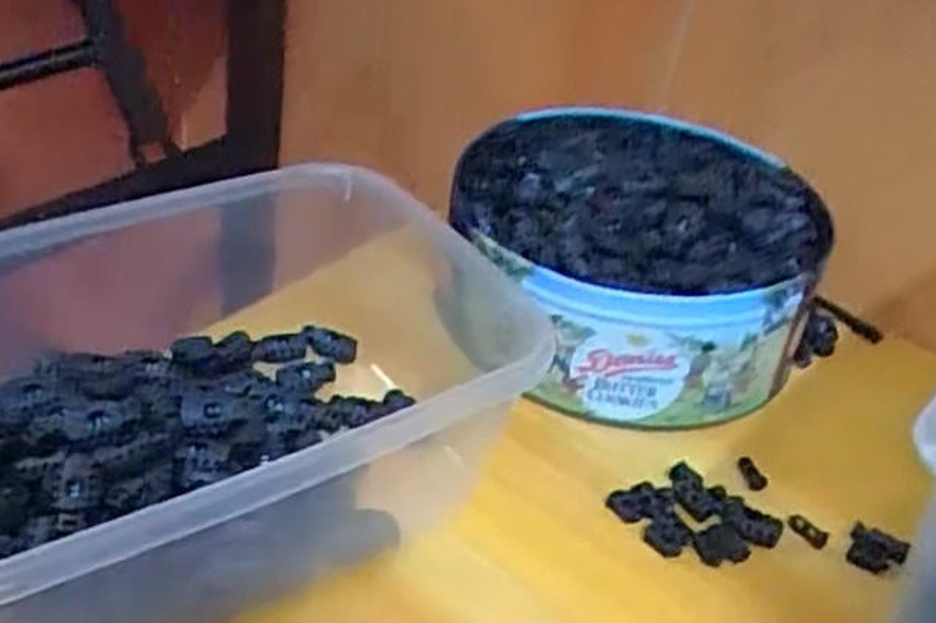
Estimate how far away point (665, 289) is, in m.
0.490
